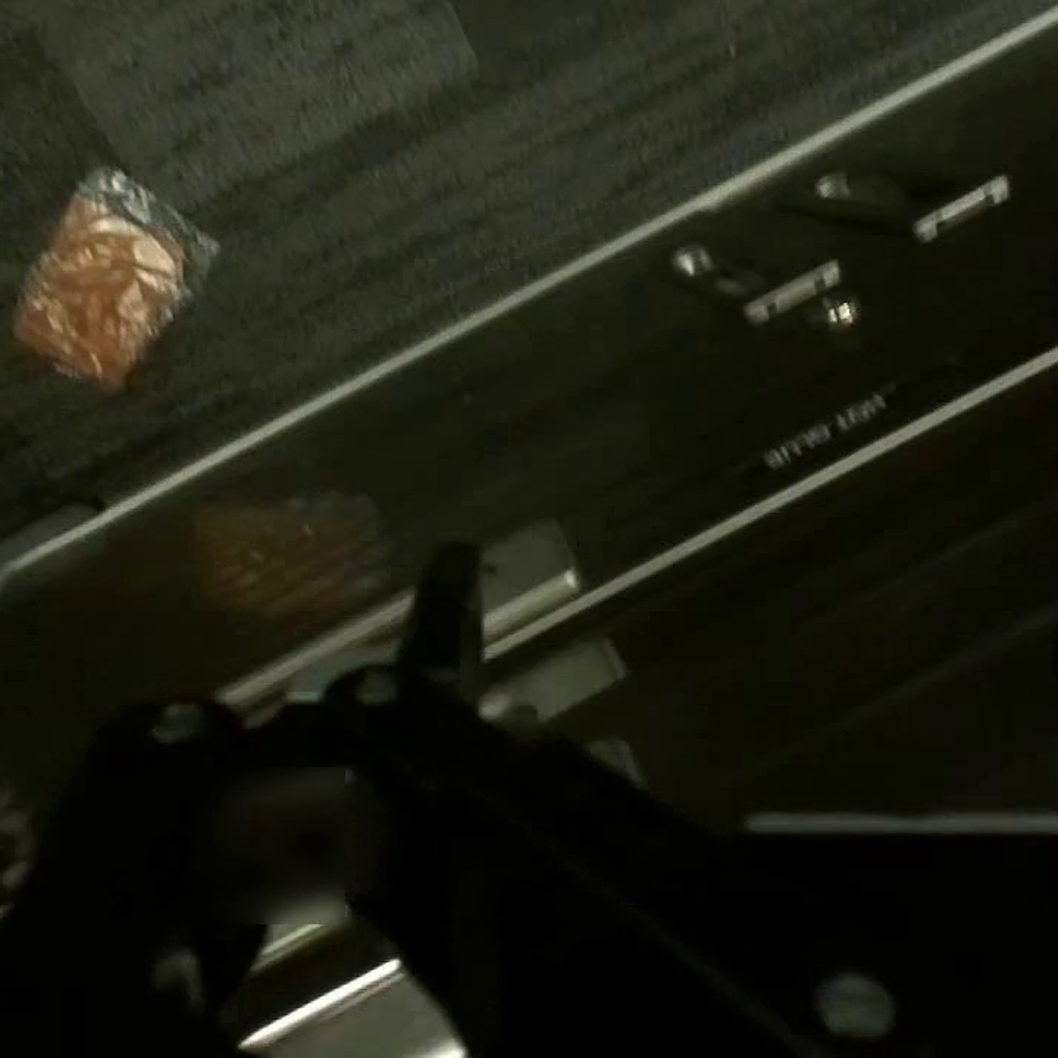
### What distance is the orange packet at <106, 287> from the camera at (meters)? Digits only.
1.015

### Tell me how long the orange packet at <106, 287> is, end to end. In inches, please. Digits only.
7.5

